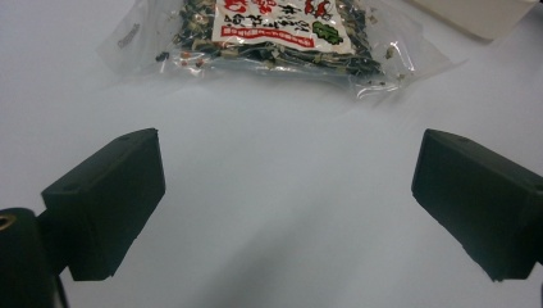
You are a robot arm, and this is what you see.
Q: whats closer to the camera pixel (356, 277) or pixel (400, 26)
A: pixel (356, 277)
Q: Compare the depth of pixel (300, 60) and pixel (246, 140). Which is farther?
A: pixel (300, 60)
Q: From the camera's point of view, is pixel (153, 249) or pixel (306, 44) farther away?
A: pixel (306, 44)
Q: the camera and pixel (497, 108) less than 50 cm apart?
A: yes
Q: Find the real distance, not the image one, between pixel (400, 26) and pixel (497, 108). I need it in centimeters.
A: 11.9 cm
